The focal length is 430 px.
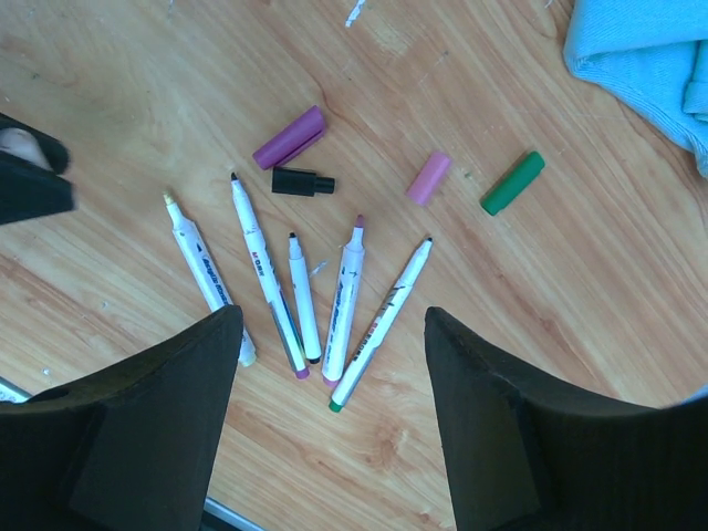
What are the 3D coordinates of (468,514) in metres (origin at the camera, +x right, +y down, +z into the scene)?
(0.027, 0.057, 0.097)

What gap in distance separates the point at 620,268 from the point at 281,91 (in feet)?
0.80

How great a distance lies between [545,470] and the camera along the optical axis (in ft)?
0.20

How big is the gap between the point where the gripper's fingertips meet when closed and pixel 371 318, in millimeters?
127

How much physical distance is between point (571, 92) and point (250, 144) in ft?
0.60

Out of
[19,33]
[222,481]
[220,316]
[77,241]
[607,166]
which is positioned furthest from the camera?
[222,481]

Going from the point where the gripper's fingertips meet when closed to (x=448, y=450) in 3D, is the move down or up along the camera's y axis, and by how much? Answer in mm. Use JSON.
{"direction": "down", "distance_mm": 31}

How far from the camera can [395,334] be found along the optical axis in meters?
0.28

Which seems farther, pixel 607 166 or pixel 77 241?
pixel 607 166

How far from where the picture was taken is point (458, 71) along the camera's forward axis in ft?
0.76

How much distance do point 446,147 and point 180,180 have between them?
14.8 cm

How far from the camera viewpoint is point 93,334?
0.829 ft

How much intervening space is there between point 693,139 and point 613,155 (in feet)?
0.13

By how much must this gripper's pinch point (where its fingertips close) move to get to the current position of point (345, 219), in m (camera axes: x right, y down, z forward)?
(0.003, -0.045, 0.101)

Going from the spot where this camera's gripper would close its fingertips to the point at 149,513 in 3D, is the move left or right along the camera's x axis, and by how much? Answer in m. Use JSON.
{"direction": "left", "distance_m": 0.033}

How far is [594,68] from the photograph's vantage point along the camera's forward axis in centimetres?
23.1

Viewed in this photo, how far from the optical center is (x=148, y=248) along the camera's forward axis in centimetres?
24.0

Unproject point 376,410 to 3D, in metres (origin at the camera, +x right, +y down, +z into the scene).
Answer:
(0.018, 0.104, 0.300)

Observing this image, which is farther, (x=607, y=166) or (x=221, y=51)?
(x=607, y=166)

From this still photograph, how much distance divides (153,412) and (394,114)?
19.6 cm

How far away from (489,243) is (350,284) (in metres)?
0.09

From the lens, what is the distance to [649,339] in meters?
0.31

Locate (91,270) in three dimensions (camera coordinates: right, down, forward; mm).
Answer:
(-146, 4, 240)

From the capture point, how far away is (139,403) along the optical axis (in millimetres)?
78

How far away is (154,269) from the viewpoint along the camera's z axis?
244 mm

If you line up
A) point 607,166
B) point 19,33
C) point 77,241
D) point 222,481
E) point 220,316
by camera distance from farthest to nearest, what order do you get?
point 222,481 → point 607,166 → point 77,241 → point 19,33 → point 220,316
